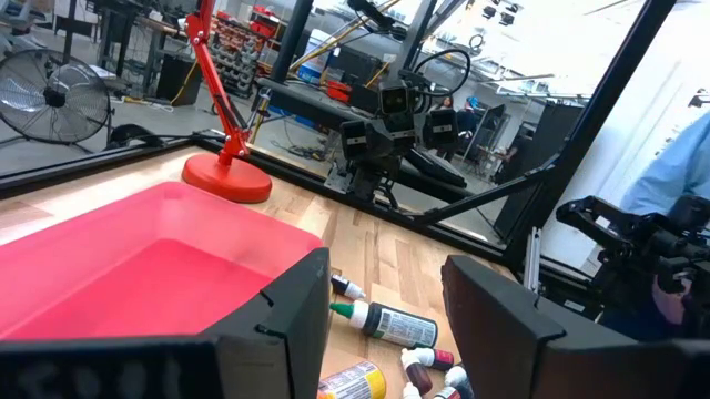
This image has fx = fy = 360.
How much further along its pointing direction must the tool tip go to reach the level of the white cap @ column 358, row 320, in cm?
The white cap @ column 358, row 320 is 16.4 cm ahead.
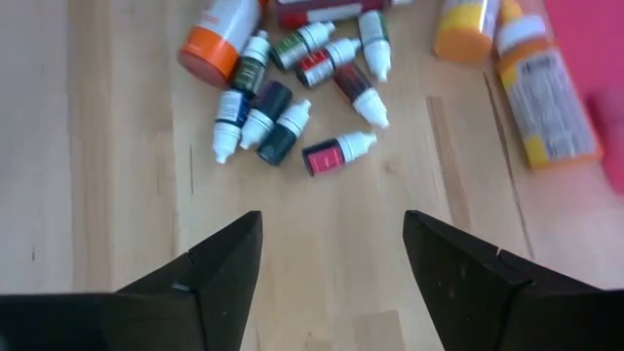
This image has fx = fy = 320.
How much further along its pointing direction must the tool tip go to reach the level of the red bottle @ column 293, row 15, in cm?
The red bottle @ column 293, row 15 is 14.7 cm ahead.
